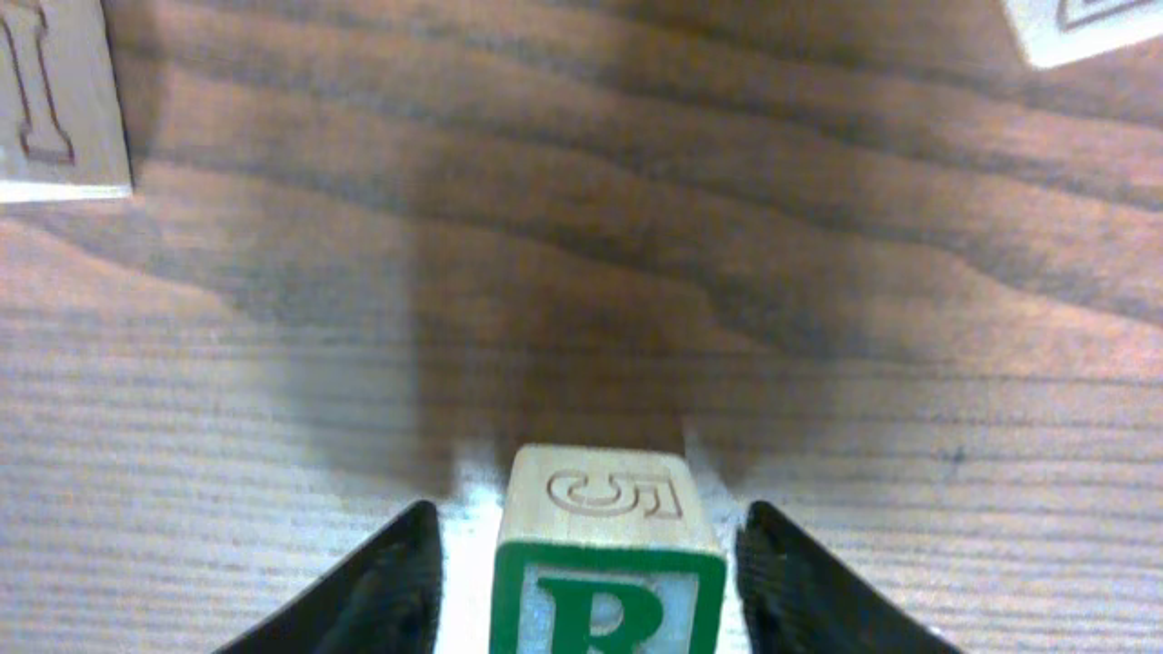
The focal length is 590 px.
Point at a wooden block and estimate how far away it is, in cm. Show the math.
Position in the image: (611, 565)
Edge pixels: (498, 548), (722, 557)
Apparent size = √((722 − 498)² + (557 − 548)²) = 224 px
Actual size ≈ 2.8 cm
Distance from the camera = focal length × actual size ÷ apparent size = 590 × 2.8 ÷ 224 = 7.4 cm
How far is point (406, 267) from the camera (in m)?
0.096
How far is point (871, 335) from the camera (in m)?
0.101
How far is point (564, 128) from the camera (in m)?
0.093
